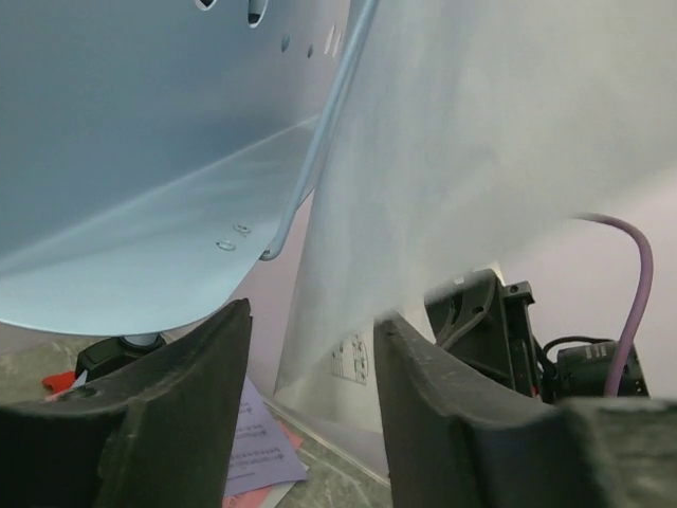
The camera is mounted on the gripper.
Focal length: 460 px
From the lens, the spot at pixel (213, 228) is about 12.3 cm away.
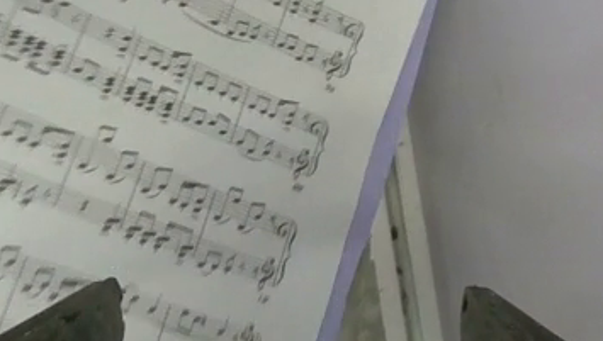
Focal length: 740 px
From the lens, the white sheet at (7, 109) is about 23.6 cm away.
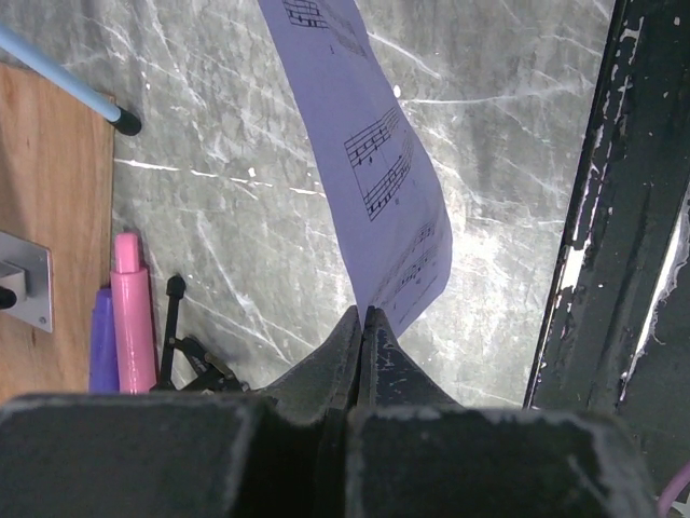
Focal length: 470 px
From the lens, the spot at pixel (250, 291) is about 44.1 cm away.
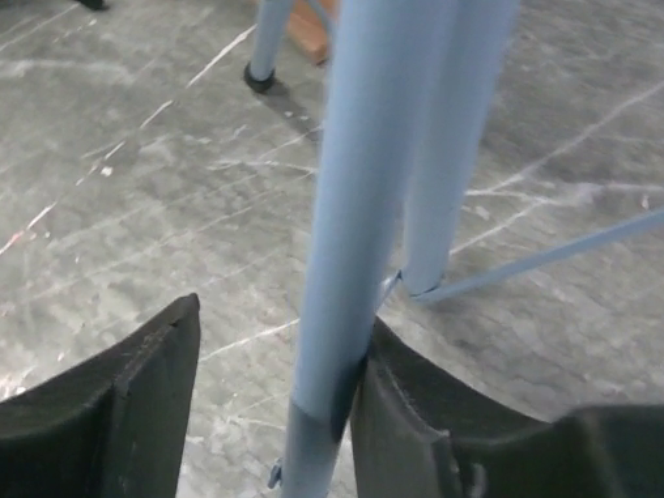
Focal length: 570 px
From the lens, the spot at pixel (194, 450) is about 29.0 cm away.
